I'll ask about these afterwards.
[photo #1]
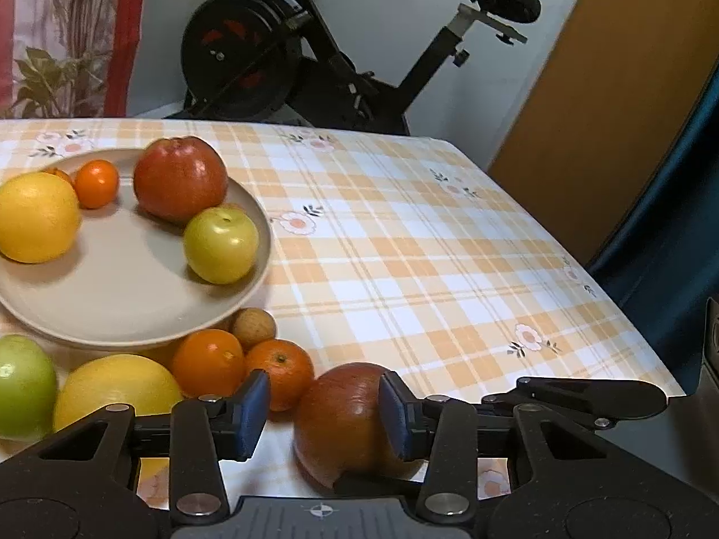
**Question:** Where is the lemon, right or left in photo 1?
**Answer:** Left.

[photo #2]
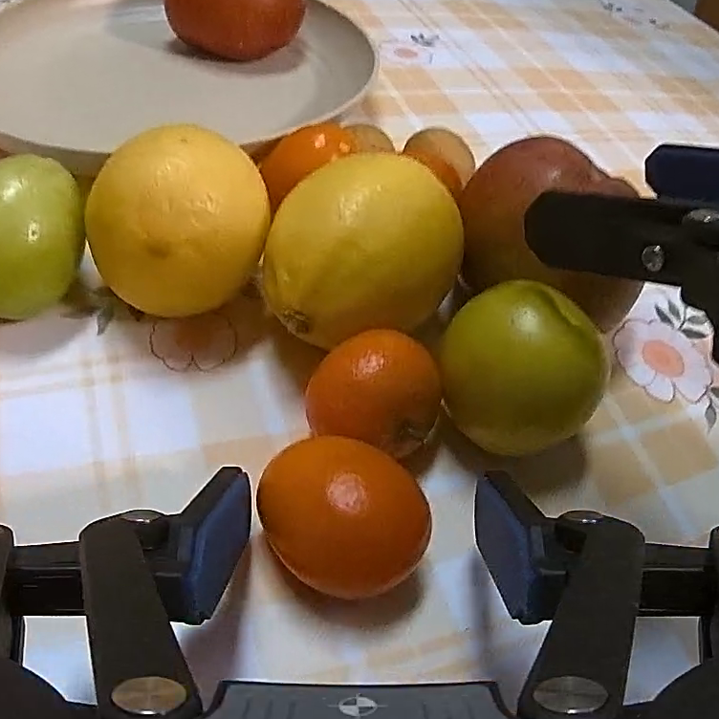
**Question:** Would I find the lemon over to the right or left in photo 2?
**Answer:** Left.

